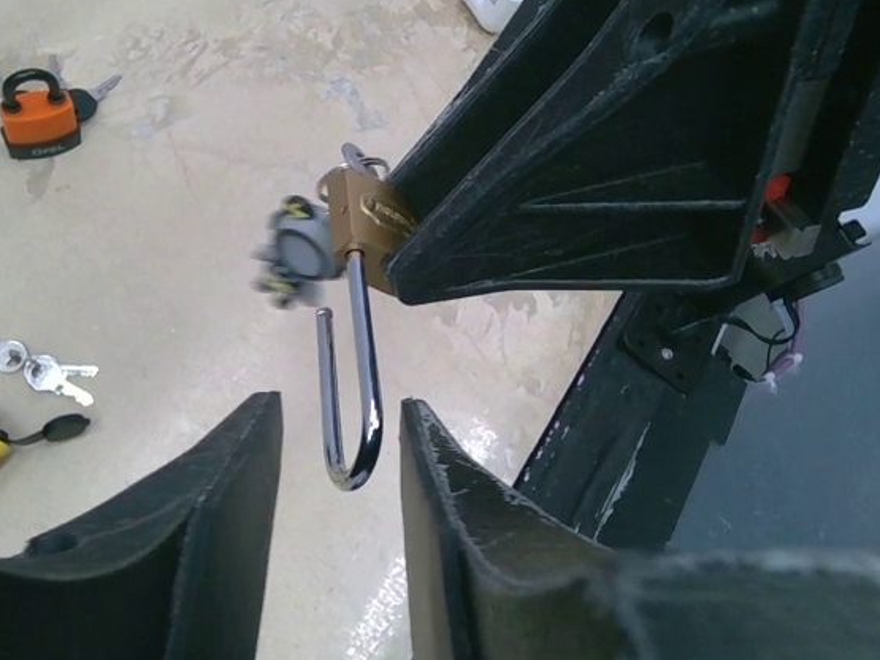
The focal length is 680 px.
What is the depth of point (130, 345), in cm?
41.9
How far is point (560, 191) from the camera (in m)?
0.151
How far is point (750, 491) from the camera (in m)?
0.513
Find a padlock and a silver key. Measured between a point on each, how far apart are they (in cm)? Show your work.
Padlock: at (40, 122), depth ≈ 41.8 cm
Silver key: at (7, 353), depth ≈ 39.3 cm
Offset across the image ≈ 14.0 cm
Depth offset = 41.8 - 39.3 = 2.5 cm
Distance = sqrt(offset across the image^2 + depth offset^2) = sqrt(14.0^2 + 2.5^2) = 14.2 cm
